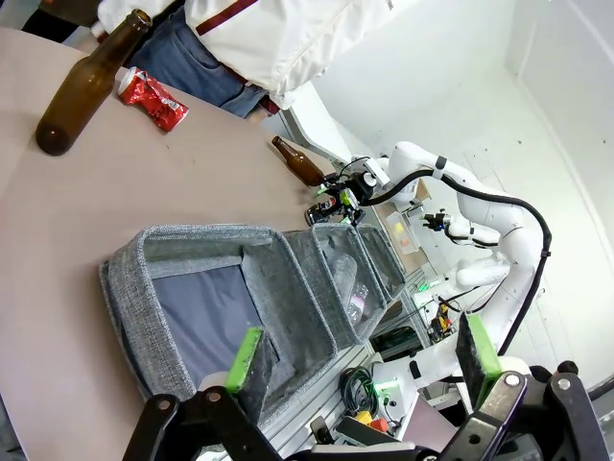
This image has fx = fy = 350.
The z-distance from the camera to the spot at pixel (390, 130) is 381 centimeters.
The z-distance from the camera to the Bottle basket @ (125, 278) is 29 centimeters.
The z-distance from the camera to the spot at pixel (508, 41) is 262 centimeters.
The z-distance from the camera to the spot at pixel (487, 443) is 6 centimeters.
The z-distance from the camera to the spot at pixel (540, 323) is 284 centimeters.
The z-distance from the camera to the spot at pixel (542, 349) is 281 centimeters.
